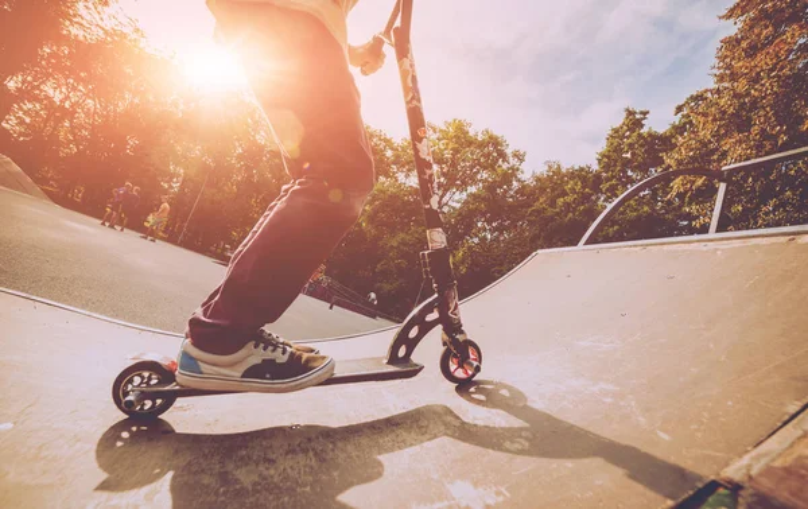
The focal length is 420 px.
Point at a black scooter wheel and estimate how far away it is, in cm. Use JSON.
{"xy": [138, 381], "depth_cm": 69.4}
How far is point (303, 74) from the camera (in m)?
0.705
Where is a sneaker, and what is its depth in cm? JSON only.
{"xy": [252, 368], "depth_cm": 69.5}
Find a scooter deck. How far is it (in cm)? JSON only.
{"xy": [340, 376], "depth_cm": 77.6}
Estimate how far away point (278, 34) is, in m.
0.699
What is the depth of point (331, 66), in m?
0.723
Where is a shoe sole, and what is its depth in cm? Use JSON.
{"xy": [256, 384], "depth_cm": 68.5}
